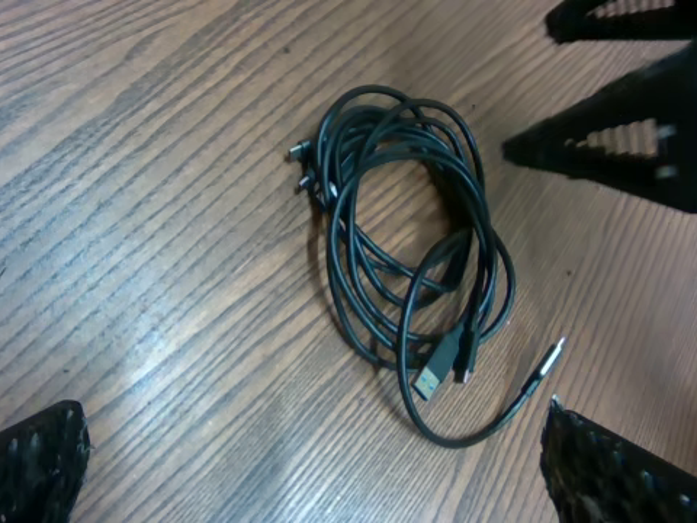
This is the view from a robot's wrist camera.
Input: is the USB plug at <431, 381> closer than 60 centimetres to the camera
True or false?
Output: True
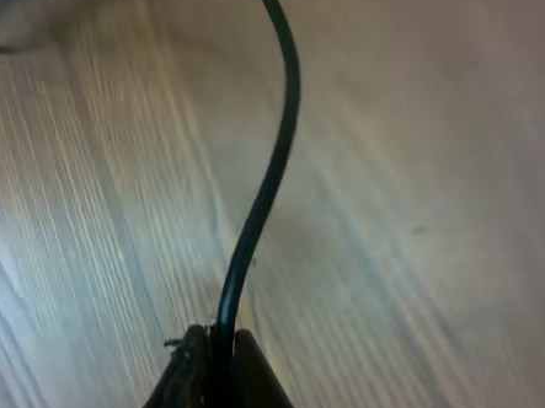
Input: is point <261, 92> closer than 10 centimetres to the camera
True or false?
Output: False
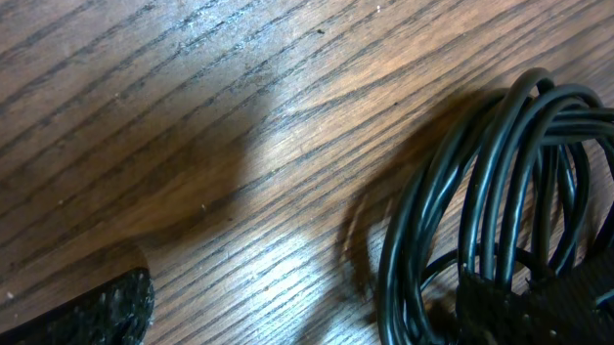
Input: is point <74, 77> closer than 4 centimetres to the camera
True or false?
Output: False
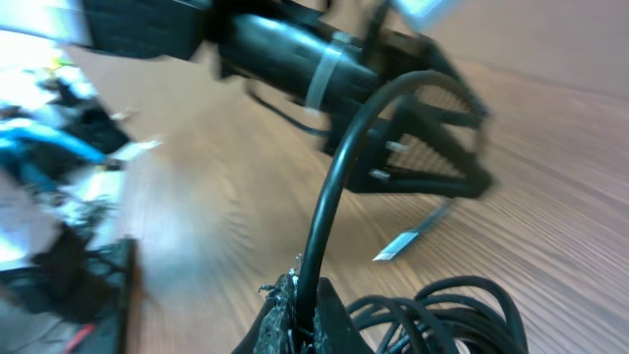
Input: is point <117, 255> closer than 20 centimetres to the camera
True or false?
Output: False
